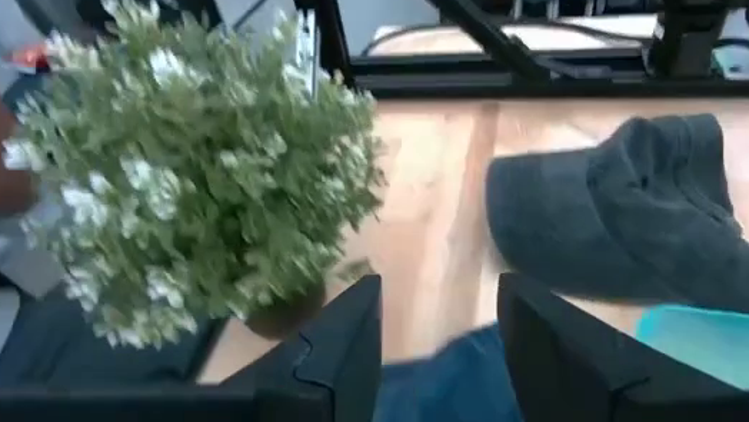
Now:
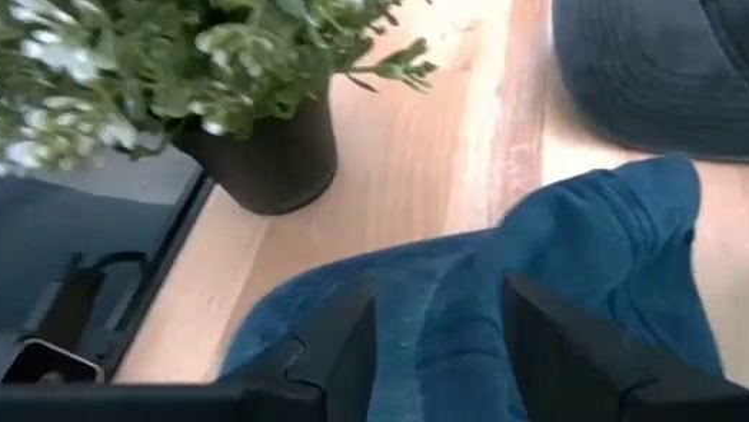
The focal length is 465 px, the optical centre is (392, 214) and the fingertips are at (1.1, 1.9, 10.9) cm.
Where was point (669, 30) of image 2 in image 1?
[566, 206]
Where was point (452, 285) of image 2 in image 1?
[395, 407]
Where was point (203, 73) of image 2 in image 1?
[237, 282]
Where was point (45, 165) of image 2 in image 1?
[143, 342]
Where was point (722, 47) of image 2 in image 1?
[602, 222]
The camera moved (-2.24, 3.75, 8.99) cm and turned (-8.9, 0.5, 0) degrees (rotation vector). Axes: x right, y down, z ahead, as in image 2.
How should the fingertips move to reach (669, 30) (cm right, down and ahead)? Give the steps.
Same point in image 1: (566, 206)
Lens distortion: small
Corrected for the turn = (566, 206) rotated by (8.9, -0.5, 0) degrees = (564, 133)
Disparity in x = 564 − 669 = -105 px
Pixels from centre = 564 − 392 = 172 px
Depth = (focal length × move right − pixels from centre × move ahead) / disparity = (465 × (-2.24) − 172 × 8.99) / (-105) = (-1041.6 − 1546.28) / (-105) = -2587.88 / (-105) = 24.6 cm
Right of the camera ≈ 14.8 cm
Down from the camera ≈ -9.9 cm
From the fingertips = (right, down, depth) − fingertips = (14.8, -9.9, 24.6) − (1.1, 1.9, 10.9) = (13.7, -11.8, 13.7) cm
Would the fingertips close on that exact spot? no
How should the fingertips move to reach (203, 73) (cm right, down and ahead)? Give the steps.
Same point in image 1: (237, 282)
Lens distortion: small
Corrected for the turn = (237, 282) rotated by (8.9, -0.5, 0) degrees = (234, 209)
Disparity in y = 209 − 73 = 136 px
Pixels from centre = 209 − 214 = -5 px
Depth = (focal length × move down − pixels from centre × move ahead) / disparity = (465 × 3.75 − (-5) × 8.99) / 136 = (1743.75 − (-44.95)) / 136 = 1788.7 / 136 = 13.2 cm
Right of the camera = (x − centre x) × depth / focal length = (203 − 392) × 13.2 / 465 = -5.4 cm
Down from the camera = (y − centre y) × depth / focal length = (73 − 214) × 13.2 / 465 = -4.0 cm
From the fingertips = (right, down, depth) − fingertips = (-5.4, -4.0, 13.2) − (1.1, 1.9, 10.9) = (-6.5, -5.9, 2.3) cm
Would the fingertips close on that exact spot? no
